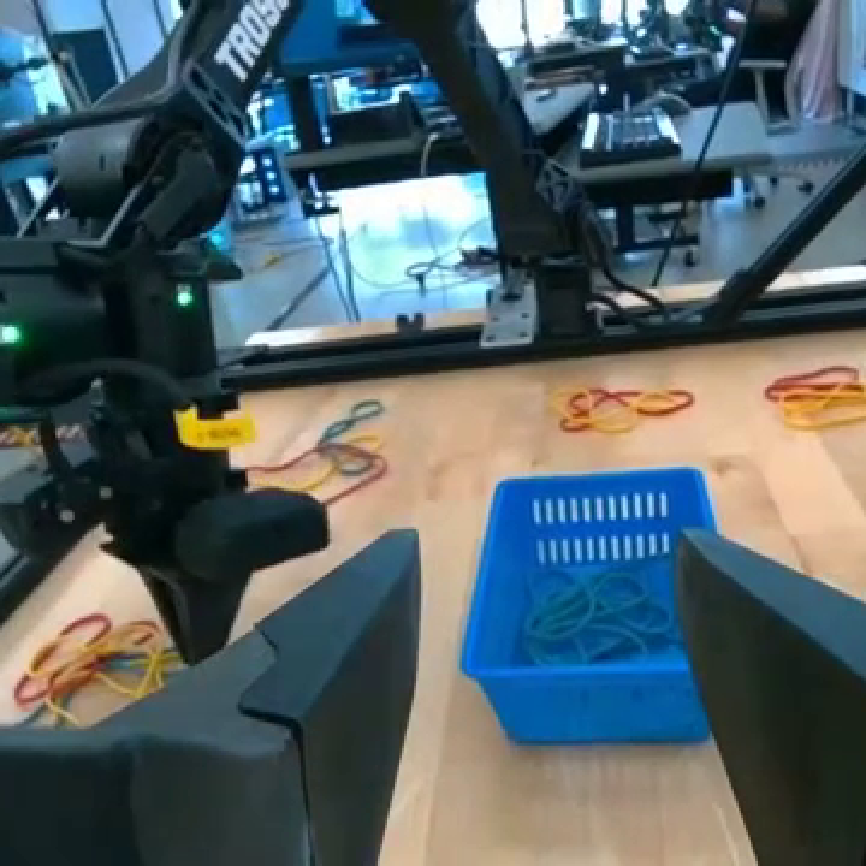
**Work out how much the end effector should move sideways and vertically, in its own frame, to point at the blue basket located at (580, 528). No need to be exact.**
Right 0.04 m / down 0.14 m.

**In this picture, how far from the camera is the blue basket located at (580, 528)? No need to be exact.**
0.44 m.

